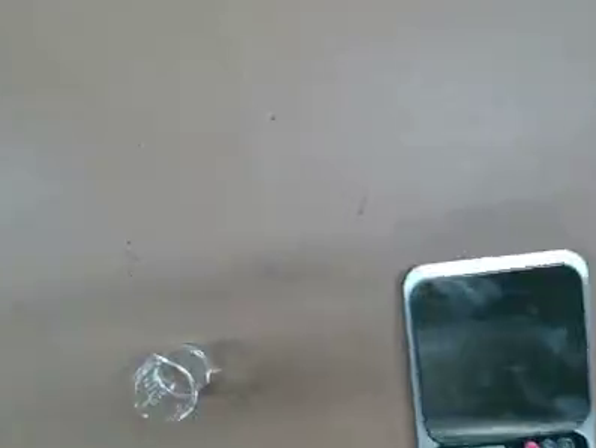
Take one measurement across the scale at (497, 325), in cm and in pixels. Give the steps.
Real size ≈ 14.3 cm
Edges: (412, 383), (587, 367)
Size in pixels = √((587 - 412)² + (383 - 367)²) = 176 px
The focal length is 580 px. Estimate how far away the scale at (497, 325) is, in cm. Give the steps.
Distance = focal length · real size / size in pixels = 580 · 14.3 / 176 = 47.1 cm
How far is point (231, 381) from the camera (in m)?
0.488
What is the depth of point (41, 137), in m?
0.455
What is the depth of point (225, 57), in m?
0.448
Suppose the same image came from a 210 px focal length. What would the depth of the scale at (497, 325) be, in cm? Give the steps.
Distance = focal length · real size / size in pixels = 210 · 14.3 / 176 = 17.1 cm
